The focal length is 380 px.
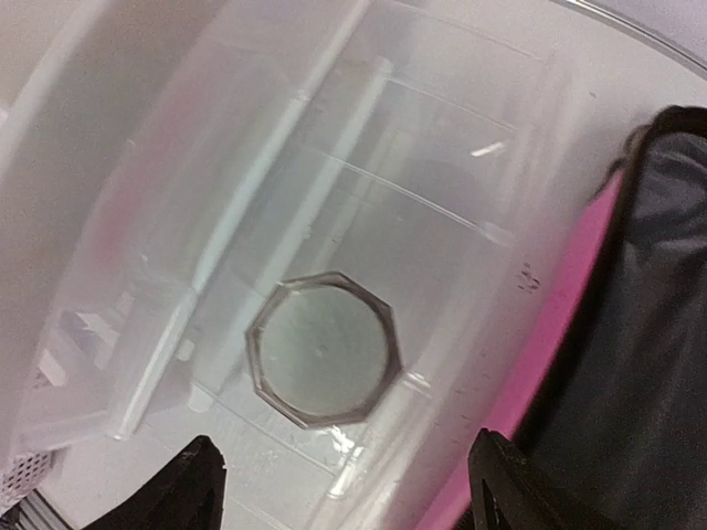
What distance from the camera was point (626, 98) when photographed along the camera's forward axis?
0.779 feet

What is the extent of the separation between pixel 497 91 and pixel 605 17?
172mm

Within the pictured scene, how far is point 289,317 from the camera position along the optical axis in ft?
0.513

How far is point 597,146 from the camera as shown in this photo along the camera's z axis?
0.238 meters

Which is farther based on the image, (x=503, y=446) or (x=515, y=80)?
(x=515, y=80)

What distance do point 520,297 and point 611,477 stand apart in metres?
0.146

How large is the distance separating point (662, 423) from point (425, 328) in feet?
0.625

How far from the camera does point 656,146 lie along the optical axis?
0.139 metres

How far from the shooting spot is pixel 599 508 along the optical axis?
184mm

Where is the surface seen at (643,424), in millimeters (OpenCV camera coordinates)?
(202, 108, 188)

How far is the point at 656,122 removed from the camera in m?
0.134

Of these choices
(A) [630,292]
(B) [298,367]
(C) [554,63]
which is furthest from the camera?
(C) [554,63]

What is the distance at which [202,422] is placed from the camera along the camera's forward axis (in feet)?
0.862

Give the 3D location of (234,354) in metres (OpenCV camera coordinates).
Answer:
(-0.082, 0.065, 0.266)

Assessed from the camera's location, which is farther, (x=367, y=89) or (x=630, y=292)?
(x=367, y=89)

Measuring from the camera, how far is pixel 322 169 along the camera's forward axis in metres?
0.276

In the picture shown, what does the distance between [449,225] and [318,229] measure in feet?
0.299

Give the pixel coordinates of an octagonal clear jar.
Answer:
[322,351]
